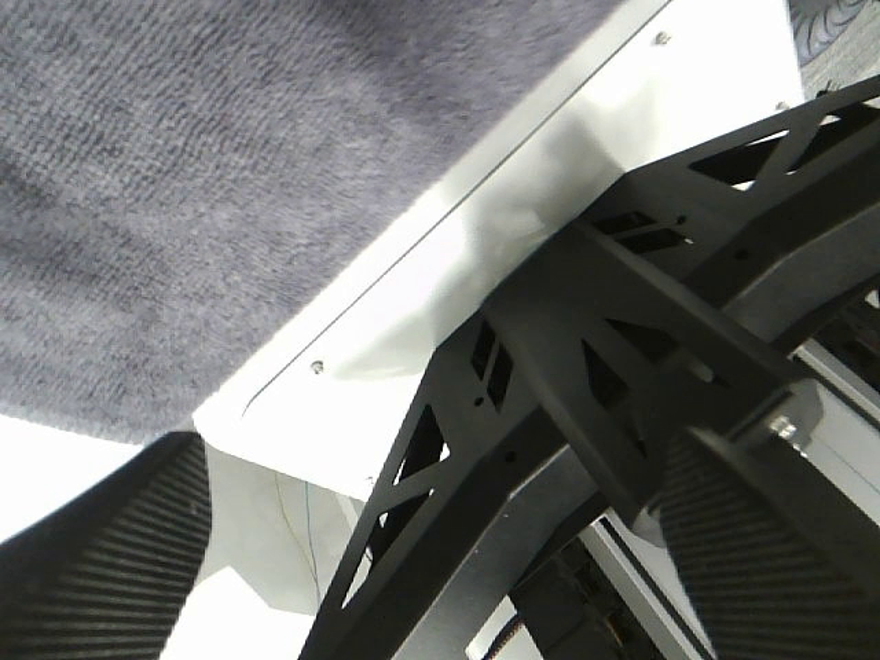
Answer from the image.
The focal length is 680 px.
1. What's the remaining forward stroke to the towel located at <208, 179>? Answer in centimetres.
3.5 cm
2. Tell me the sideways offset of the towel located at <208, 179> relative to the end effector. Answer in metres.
left by 0.045 m
